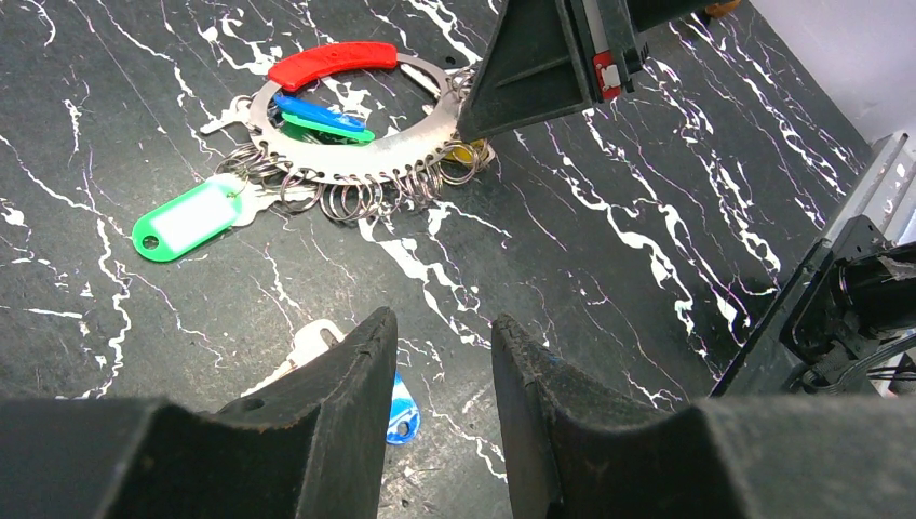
Q: Sideways move to line up with the green tag at (x=188, y=215), please. Use cm. A rough figure will do. Reply in plain English.
A: With respect to the gripper tips, the lateral displacement of the green tag at (x=188, y=215) is 11 cm left.
Q: Tell me how much farther the gripper must advance to line up with the green tag at (x=188, y=215). Use cm. A rough figure will do. Reply in plain English.
A: Along where the gripper points, the separation between its tips and the green tag at (x=188, y=215) is 7 cm.
